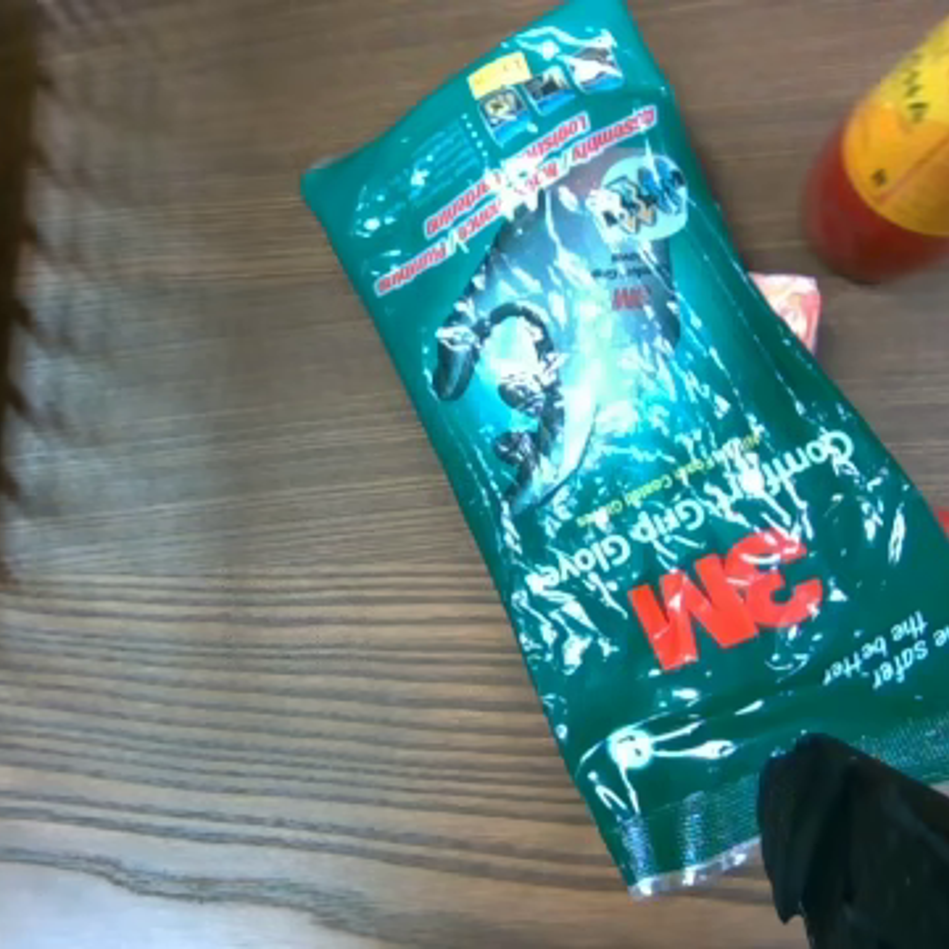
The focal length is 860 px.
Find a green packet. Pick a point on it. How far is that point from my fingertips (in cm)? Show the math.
Where the fingertips would meet: pixel (368, 780), depth ≈ 9.5 cm
Green packet: pixel (747, 604), depth ≈ 27.2 cm
Forward = object depth - fingertip depth = 27.2 - 9.5 = 17.7 cm
Right of the fingertips ≈ 11.9 cm
Down from the fingertips ≈ 0.7 cm
Distance = √(forward² + right² + down²) = √(17.7² + 11.9² + 0.7²) = 21.3 cm
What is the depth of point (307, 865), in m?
0.320
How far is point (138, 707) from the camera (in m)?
0.338
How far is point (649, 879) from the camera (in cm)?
28.2
